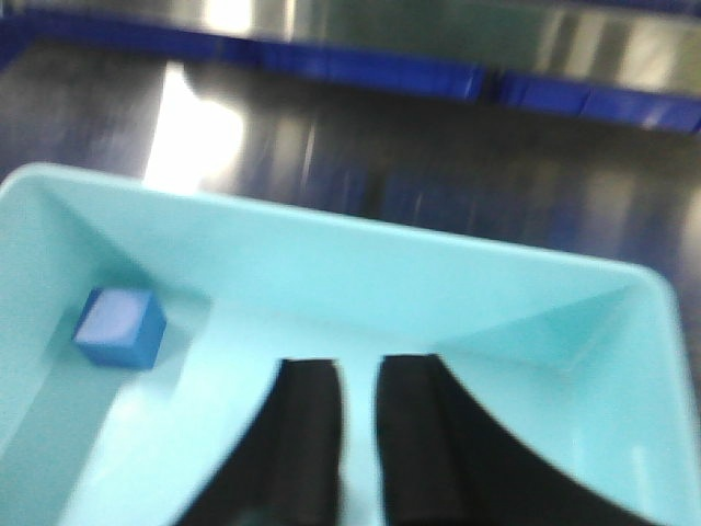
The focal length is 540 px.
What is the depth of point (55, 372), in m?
0.320
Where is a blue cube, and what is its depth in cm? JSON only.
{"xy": [122, 326], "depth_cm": 30.9}
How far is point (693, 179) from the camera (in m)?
0.456
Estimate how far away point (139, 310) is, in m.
0.316
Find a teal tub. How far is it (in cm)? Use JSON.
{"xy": [329, 267], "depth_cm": 29.2}
